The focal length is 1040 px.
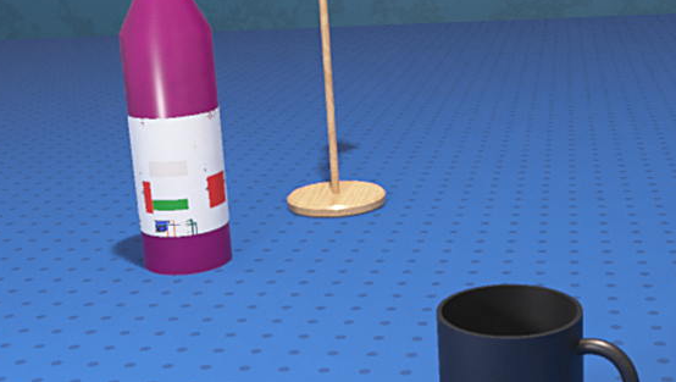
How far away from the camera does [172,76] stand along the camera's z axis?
0.965m

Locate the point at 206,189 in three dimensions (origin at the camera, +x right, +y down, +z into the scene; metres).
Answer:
(-0.127, -0.001, 1.004)

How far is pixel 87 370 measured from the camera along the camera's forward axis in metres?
0.812

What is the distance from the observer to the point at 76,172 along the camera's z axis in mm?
1471

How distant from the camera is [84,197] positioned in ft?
4.377

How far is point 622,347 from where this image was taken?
0.785 metres

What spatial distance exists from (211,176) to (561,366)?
488 mm

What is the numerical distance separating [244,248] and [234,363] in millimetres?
287

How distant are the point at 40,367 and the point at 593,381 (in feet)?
1.389

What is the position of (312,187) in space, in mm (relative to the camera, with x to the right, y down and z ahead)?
(-30, -5, 1252)

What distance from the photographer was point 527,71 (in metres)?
2.094

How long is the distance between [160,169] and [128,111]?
0.065 meters

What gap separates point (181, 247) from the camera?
100.7 centimetres

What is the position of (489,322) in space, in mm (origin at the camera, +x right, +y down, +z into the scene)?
(100, 87, 681)

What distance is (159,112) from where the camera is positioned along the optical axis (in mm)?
973

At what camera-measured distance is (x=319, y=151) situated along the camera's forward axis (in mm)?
1500
